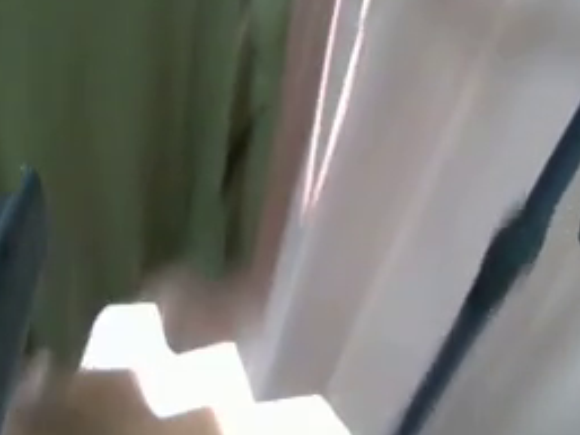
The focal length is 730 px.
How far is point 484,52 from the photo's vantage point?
0.714 m

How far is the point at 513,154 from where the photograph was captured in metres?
0.778

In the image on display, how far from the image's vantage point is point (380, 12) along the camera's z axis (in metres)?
0.719

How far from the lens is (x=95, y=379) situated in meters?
1.176
